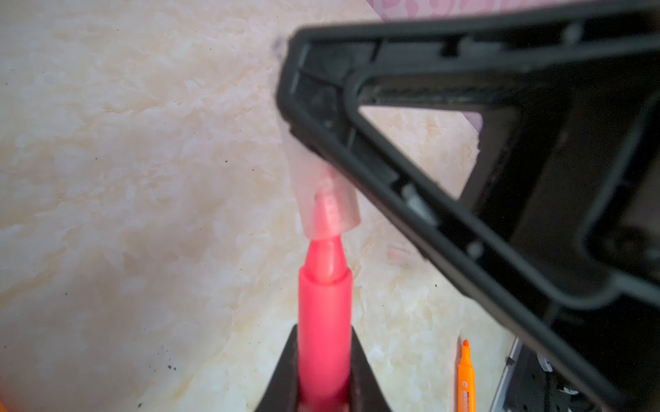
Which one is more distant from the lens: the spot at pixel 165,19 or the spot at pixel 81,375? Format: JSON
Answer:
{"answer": "spot at pixel 165,19"}
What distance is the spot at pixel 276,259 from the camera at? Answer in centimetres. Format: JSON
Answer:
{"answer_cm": 23.7}
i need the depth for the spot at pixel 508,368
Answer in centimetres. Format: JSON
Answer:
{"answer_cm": 28.6}
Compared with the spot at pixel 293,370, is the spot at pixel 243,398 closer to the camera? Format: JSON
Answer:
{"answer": false}
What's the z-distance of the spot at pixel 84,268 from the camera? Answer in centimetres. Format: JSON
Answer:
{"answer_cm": 18.1}
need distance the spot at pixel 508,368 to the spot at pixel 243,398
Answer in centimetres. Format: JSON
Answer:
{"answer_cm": 31.5}
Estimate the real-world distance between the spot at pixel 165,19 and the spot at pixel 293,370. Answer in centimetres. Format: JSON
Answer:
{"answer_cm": 41.6}
